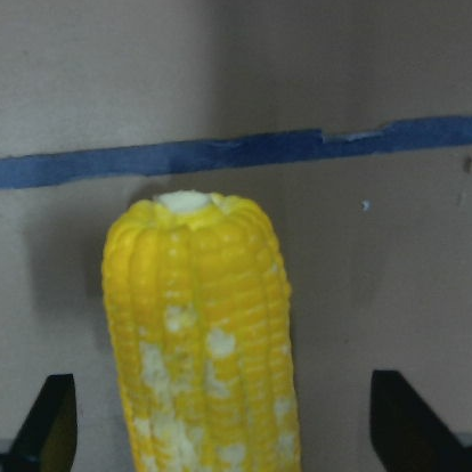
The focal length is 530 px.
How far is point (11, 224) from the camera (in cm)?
17.4
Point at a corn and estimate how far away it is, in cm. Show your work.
Location: (196, 286)
Opposite edges: (110, 339), (287, 328)
Span in pixels = sqrt((287 - 110)^2 + (339 - 328)^2) = 177 px
Real span ≈ 4.8 cm
Distance = focal length * real span / span in pixels = 530 * 4.8 / 177 = 14.4 cm
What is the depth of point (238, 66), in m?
0.164
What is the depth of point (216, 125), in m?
0.168
